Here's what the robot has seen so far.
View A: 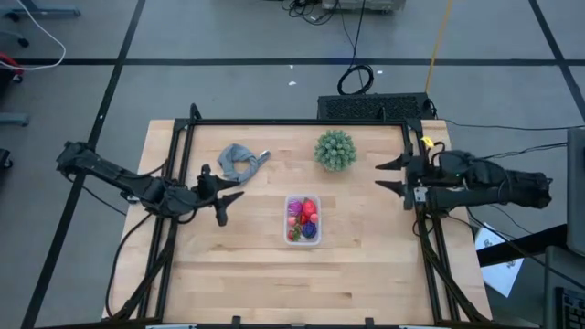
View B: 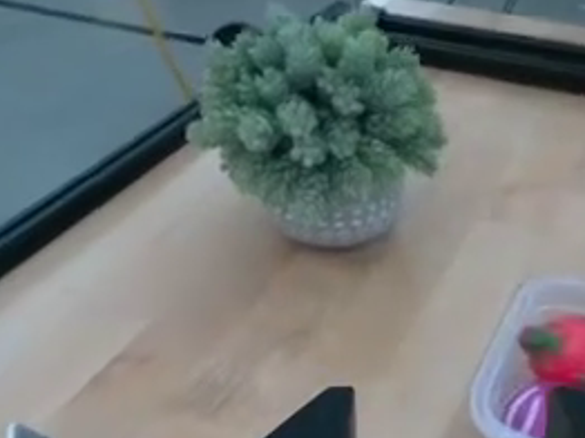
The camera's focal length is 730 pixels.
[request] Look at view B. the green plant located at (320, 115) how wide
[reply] roughly 12.7 centimeters
